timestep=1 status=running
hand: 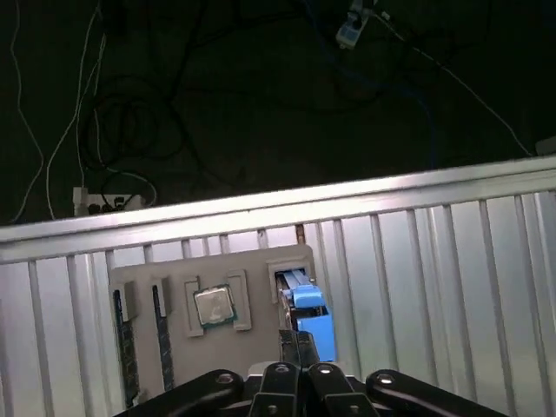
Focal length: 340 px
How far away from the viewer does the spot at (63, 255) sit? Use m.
0.353
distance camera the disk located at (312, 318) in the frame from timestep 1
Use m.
0.200
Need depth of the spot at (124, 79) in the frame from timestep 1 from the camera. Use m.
1.195
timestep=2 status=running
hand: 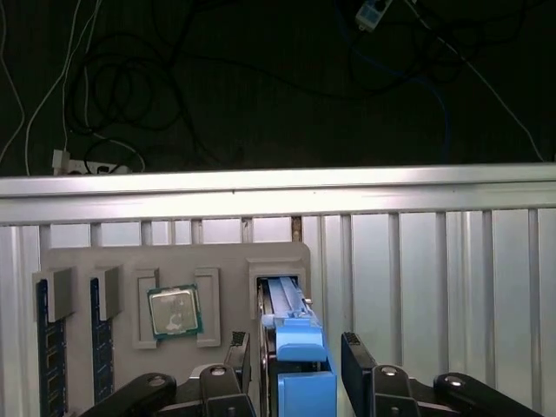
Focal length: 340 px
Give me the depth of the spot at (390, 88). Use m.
1.116
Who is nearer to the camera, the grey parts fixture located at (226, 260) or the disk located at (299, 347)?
disk
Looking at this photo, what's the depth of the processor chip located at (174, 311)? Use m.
0.253
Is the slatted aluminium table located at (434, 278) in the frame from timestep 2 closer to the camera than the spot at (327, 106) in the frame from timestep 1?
yep
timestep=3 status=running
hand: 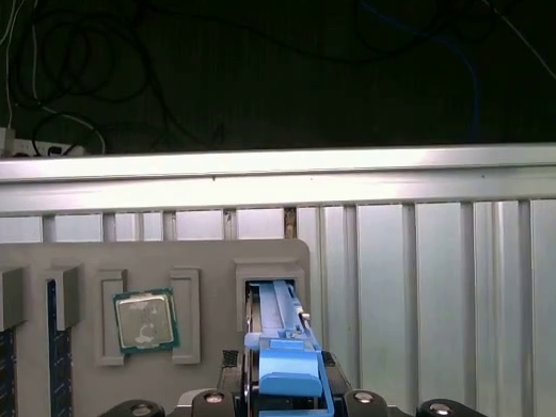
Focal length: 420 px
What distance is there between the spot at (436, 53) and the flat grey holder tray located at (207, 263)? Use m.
1.076
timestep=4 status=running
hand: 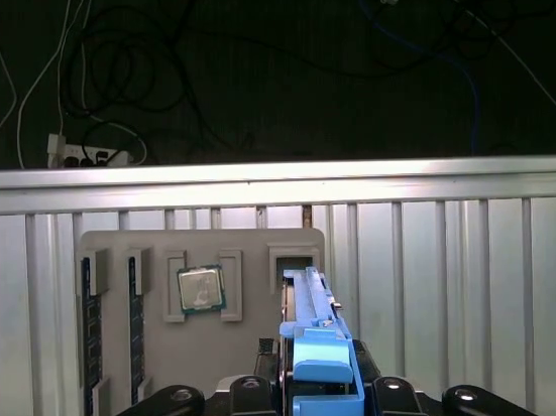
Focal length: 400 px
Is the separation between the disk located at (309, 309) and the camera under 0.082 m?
nope
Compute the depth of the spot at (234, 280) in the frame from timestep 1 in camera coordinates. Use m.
0.340
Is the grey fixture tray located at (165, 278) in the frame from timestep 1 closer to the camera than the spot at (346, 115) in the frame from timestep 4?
yep
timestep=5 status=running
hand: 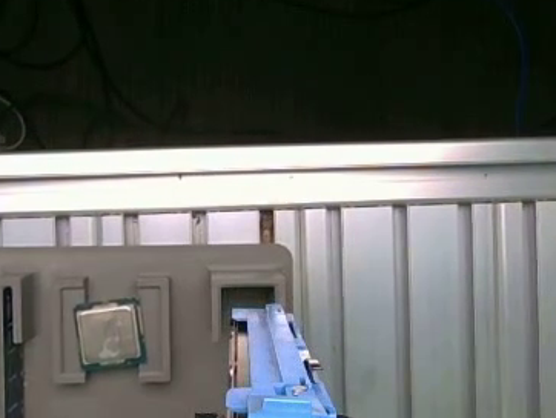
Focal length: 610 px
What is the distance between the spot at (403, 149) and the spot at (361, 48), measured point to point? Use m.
0.904
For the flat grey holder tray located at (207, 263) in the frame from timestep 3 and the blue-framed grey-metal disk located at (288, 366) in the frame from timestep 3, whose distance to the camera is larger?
flat grey holder tray
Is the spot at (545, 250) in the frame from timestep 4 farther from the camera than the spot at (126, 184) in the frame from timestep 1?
nope
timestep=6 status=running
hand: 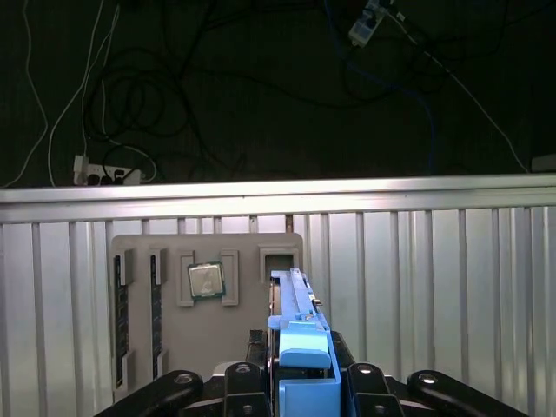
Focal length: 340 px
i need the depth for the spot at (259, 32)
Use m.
1.214
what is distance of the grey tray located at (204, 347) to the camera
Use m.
0.375
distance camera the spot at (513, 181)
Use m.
0.394
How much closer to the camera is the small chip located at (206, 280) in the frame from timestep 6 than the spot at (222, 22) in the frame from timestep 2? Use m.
0.724
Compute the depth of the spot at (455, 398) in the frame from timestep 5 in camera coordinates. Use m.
0.375
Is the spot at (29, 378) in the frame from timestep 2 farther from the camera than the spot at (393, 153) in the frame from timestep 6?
nope
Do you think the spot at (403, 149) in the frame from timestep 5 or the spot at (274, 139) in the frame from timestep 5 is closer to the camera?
spot at (403, 149) in the frame from timestep 5
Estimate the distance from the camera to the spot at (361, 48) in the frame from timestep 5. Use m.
1.221
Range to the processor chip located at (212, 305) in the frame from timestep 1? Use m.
0.335
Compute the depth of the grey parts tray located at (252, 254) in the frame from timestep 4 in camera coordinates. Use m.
0.341
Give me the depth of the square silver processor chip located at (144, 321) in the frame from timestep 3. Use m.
0.257
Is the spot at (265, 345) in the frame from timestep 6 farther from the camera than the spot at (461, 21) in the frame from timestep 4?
nope
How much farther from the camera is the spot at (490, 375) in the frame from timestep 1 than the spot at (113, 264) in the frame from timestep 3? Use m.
0.096
